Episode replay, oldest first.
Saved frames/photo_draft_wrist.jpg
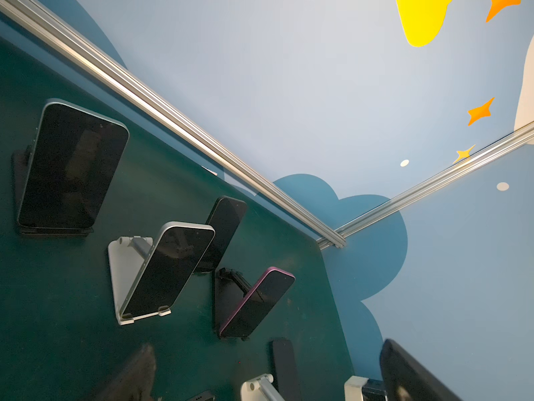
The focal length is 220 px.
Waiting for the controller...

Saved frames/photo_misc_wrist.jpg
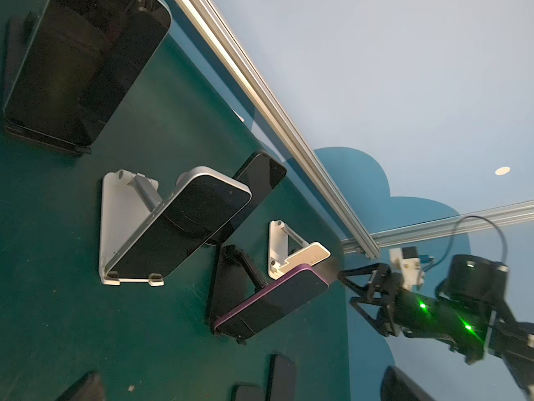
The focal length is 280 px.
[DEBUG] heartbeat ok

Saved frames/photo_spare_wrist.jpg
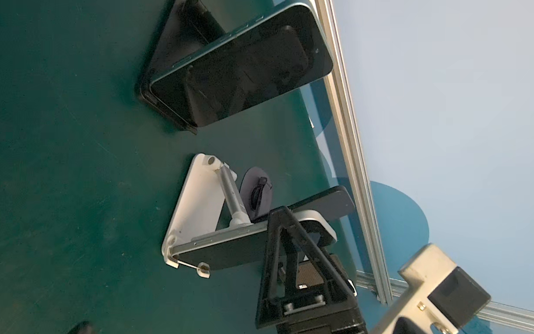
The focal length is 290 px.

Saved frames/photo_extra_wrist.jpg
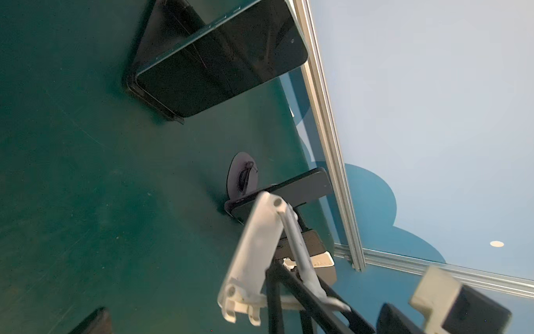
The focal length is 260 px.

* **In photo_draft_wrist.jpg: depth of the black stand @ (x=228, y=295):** 424mm
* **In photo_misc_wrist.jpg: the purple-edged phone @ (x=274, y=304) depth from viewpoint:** 336mm
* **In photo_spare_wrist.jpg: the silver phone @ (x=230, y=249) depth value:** 260mm
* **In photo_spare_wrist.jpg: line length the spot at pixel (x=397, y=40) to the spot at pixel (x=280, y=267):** 367mm
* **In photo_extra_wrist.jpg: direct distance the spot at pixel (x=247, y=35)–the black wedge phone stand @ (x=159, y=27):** 120mm
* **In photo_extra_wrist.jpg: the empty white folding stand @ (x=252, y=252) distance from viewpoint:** 248mm
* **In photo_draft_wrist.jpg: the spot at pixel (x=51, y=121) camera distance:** 210mm
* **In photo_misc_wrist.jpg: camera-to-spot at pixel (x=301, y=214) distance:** 671mm
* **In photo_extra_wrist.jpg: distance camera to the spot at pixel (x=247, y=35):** 198mm
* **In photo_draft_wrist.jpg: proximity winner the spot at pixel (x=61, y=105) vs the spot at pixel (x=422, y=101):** The spot at pixel (x=61, y=105)
